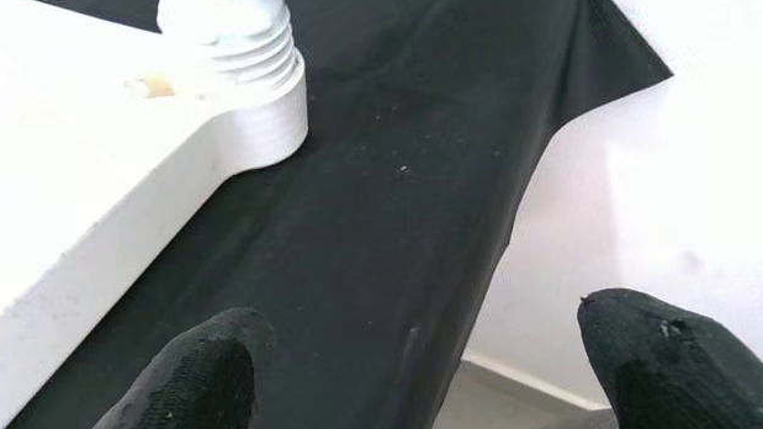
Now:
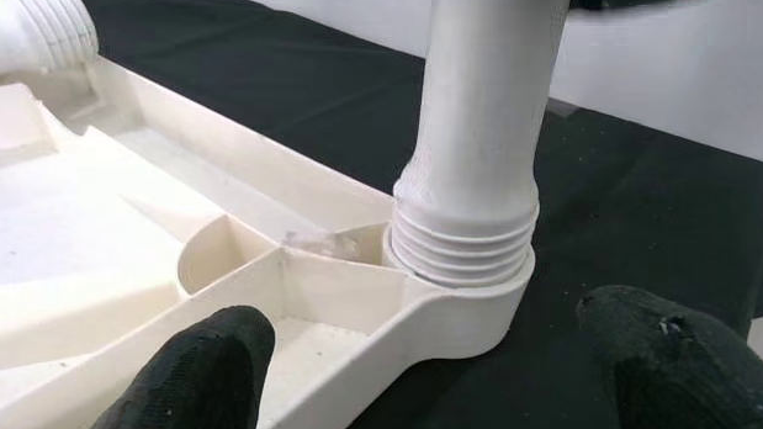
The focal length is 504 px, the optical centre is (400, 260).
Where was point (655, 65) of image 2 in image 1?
out of view
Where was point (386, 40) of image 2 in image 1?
out of view
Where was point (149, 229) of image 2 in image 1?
out of view
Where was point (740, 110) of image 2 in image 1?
out of view
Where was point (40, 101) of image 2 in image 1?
out of view
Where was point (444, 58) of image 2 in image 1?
out of view
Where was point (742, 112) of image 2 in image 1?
out of view
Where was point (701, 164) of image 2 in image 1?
out of view
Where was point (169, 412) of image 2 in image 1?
on the gripper
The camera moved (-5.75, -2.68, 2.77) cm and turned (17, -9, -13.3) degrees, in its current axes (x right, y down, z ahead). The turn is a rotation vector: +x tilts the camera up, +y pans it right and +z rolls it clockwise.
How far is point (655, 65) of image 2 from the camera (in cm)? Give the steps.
Same point in image 1: out of view, so can't triangulate
Estimated depth ≈ 36.5 cm
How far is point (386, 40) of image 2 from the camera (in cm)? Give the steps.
Same point in image 1: out of view, so can't triangulate
Estimated depth ≈ 49.4 cm
